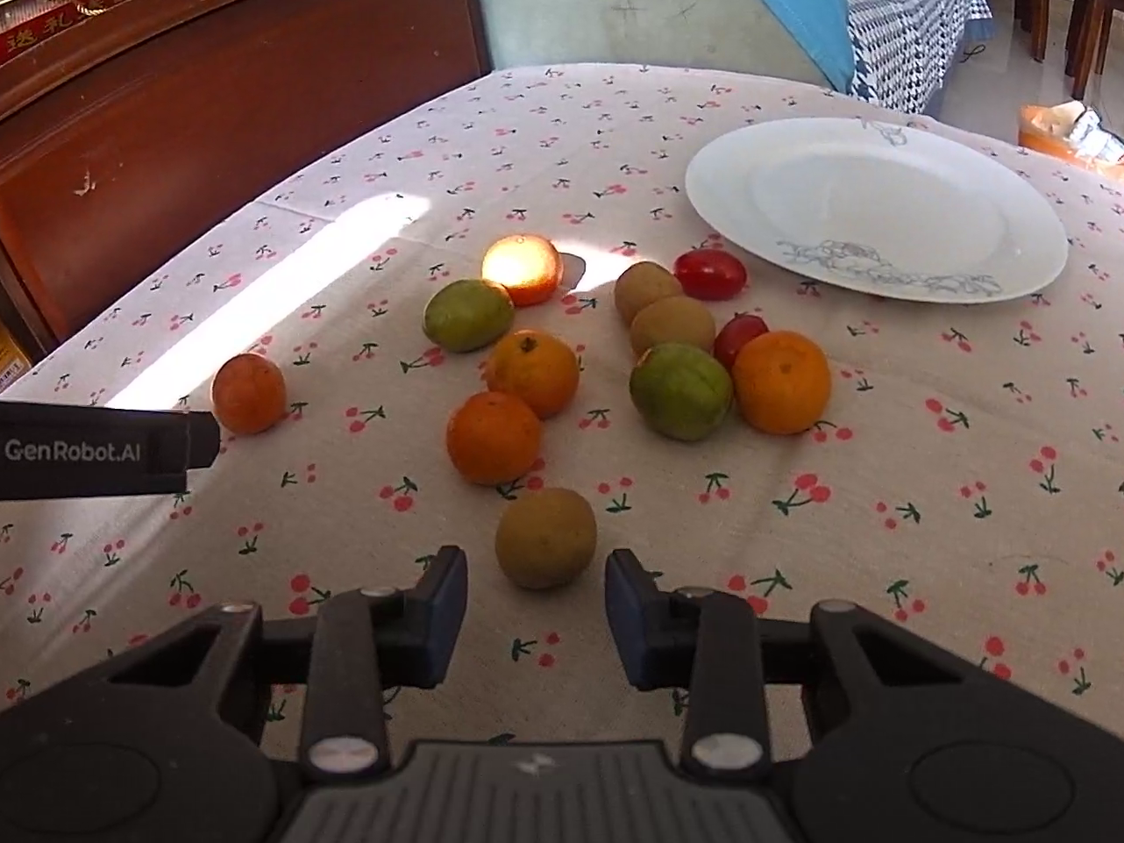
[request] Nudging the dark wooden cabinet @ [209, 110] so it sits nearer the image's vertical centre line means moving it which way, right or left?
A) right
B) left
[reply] A) right
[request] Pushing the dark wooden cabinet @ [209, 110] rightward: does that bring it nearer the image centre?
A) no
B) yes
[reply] B) yes
